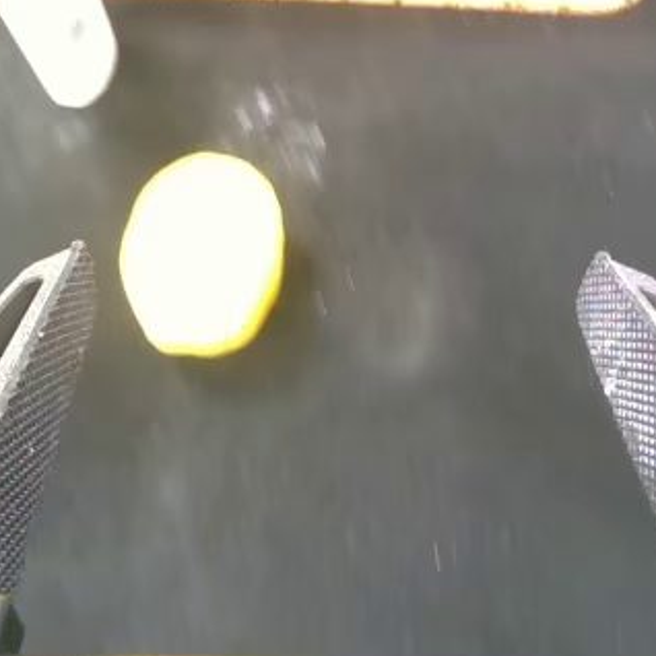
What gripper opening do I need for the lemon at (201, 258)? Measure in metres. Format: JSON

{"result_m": 0.067}

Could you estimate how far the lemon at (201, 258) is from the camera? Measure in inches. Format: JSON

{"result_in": 10.5}

